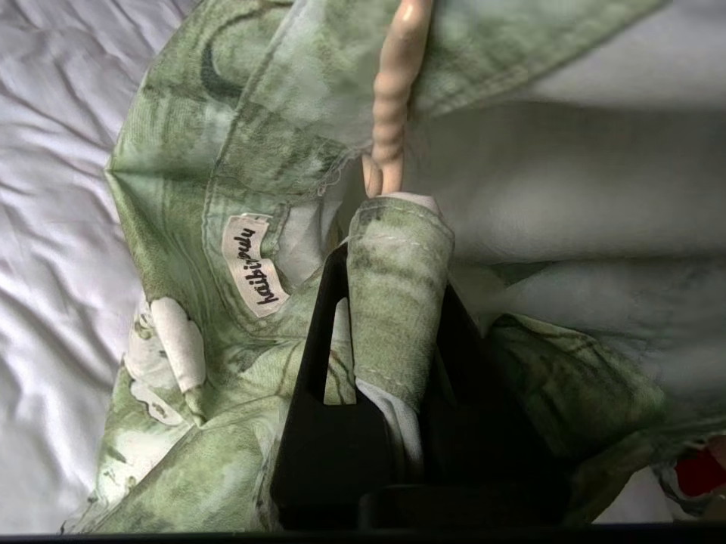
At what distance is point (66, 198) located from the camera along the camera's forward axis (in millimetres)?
415

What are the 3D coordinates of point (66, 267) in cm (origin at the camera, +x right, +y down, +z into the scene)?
(-24.1, -0.3, 37.8)

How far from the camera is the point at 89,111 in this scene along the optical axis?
494 millimetres

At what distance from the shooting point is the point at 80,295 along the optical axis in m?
0.371

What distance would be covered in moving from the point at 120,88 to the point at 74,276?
0.887 feet

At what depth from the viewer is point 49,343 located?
33.9 centimetres

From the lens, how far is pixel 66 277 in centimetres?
37.4

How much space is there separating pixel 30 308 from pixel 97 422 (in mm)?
105

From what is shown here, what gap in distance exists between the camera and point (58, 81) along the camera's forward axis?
502 millimetres

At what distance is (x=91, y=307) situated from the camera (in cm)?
36.9

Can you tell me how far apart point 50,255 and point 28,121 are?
0.561 ft

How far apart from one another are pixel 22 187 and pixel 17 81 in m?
0.157

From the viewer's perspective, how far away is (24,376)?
1.044 feet

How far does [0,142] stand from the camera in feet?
1.390

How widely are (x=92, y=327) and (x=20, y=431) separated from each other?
88mm

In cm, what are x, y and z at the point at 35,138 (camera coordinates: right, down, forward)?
(-31.3, -12.8, 44.2)

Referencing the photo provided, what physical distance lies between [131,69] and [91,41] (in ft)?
0.218

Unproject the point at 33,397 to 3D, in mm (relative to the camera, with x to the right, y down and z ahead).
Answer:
(-224, 86, 313)
